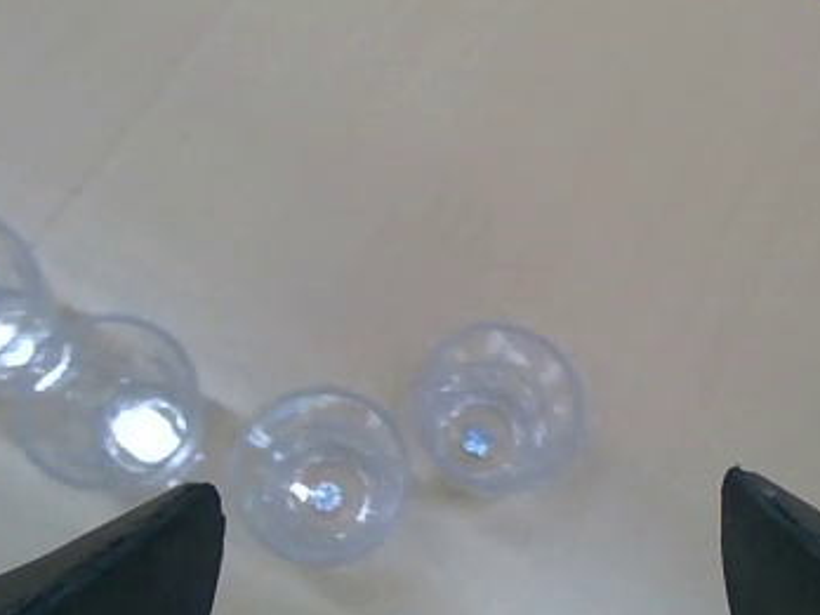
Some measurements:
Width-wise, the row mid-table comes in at seven centimetres.
